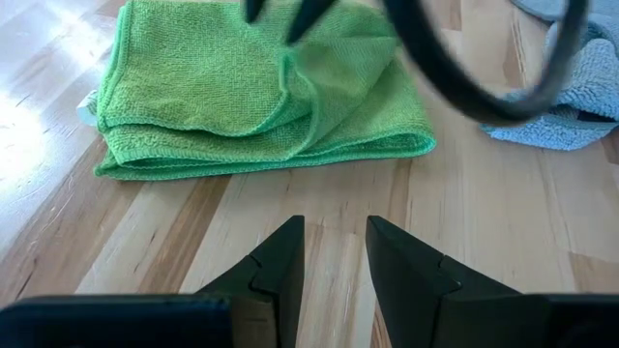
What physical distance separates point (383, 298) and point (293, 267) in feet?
0.104

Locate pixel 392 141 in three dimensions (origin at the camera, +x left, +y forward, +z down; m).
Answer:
(-0.047, 0.182, -0.020)

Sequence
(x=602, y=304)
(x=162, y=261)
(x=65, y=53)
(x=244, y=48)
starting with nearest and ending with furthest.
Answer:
(x=602, y=304), (x=162, y=261), (x=244, y=48), (x=65, y=53)

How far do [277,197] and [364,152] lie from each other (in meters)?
0.056

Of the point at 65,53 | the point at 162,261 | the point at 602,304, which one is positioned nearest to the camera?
the point at 602,304

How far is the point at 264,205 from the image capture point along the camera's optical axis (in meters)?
0.167

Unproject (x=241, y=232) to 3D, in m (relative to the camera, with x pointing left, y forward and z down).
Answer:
(0.036, 0.158, 0.028)

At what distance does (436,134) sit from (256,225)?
0.417 ft

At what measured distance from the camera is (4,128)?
0.613 feet

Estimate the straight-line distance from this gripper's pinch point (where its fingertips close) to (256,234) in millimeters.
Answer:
62

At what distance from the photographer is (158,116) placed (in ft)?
0.500

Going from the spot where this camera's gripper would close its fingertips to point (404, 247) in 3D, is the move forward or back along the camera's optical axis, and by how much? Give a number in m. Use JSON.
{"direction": "back", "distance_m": 0.031}

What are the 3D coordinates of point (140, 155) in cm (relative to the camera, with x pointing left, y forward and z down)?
(8.3, 15.0, -1.0)

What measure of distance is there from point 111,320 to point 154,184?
15.1 centimetres

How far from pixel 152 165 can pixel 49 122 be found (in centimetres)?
8.6

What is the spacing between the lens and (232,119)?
16.0 cm

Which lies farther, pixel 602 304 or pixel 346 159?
pixel 346 159

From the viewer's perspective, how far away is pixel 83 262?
0.145 meters

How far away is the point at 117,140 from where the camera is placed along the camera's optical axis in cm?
15.1

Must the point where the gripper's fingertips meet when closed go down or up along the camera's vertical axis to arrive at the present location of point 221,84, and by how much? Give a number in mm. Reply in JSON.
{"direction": "up", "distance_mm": 68}

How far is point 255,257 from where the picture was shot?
0.238 ft

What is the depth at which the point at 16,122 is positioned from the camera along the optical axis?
0.190m

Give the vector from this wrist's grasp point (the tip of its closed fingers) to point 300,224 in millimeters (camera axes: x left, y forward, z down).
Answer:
(14, -13, -4)

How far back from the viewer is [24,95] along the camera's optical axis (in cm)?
20.3

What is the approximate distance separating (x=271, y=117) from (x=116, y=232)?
96mm

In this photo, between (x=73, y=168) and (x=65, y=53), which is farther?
(x=65, y=53)
